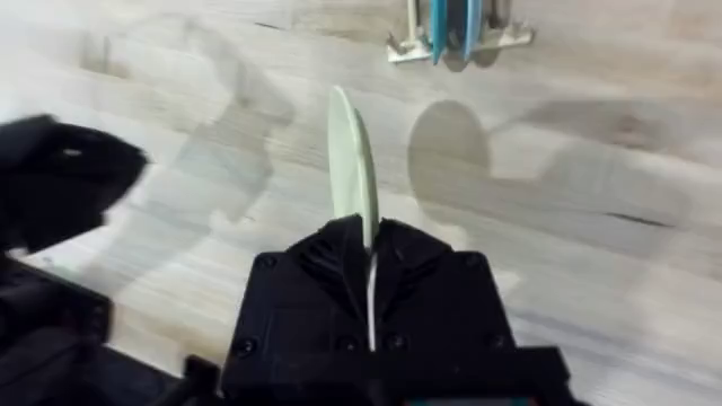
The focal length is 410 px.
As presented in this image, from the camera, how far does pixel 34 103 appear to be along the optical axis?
547 millimetres

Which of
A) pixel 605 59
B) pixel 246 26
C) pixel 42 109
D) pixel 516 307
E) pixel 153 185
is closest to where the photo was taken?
pixel 605 59

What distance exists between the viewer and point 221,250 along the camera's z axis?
0.490 metres

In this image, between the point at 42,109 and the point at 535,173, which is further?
the point at 42,109

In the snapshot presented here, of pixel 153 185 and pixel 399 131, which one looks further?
pixel 153 185

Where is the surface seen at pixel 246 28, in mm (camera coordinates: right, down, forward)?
(-129, -182, 445)

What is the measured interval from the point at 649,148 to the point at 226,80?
1.383 ft

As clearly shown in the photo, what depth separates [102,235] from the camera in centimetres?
53.9

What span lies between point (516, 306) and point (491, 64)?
0.761 feet

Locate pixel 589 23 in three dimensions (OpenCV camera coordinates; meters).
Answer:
(0.190, -0.148, 0.351)

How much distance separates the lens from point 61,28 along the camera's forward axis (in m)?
0.519

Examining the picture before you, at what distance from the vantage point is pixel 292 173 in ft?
1.480

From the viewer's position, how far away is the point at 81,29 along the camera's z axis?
0.510 meters

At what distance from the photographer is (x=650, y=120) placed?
1.144 feet

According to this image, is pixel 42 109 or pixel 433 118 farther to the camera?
pixel 42 109

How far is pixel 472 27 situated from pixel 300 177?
239 mm

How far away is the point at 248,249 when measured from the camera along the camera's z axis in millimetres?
479

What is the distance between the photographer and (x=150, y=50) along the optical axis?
48.4 centimetres

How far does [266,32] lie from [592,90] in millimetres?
324

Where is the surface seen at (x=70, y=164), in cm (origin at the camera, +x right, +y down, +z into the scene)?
(-20.6, -2.3, 28.7)

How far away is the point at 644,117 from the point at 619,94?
0.029 meters

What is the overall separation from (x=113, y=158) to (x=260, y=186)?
173mm

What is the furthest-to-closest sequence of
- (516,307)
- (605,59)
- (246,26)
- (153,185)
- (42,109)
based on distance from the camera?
(42,109), (153,185), (246,26), (516,307), (605,59)
